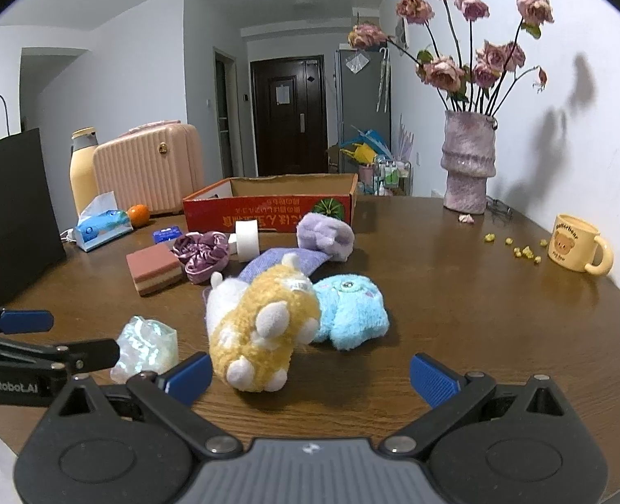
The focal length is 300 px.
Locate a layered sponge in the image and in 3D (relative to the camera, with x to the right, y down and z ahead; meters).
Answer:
(154,268), at (-0.210, 0.019, 0.374)

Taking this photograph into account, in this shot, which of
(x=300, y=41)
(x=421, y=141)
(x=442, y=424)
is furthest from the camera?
(x=300, y=41)

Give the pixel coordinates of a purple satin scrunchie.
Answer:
[203,254]

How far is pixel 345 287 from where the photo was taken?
293 mm

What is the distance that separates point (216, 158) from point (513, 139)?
3.39m

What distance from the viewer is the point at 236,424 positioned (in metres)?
0.19

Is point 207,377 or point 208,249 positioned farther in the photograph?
point 208,249

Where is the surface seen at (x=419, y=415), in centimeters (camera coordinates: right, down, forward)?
(8.2, 11.8, 19.1)

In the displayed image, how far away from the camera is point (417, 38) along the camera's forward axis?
4.985ft

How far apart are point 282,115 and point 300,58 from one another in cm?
103.8

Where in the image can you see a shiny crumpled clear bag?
[146, 350]

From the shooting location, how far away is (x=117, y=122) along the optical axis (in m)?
2.63

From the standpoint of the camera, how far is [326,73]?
4.28 metres

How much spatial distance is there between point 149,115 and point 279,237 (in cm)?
298.8

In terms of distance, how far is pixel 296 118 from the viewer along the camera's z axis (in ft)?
15.23

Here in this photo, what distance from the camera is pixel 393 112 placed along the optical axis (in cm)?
272.3

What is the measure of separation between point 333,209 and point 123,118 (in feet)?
10.71

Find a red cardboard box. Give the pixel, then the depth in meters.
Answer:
(271, 211), 0.538 meters

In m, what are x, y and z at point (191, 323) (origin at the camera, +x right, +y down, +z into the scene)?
(-0.132, 0.077, 0.311)

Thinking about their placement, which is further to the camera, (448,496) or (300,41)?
(300,41)

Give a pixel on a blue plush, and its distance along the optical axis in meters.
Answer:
(350, 311), 0.264 meters

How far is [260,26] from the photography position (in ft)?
12.34
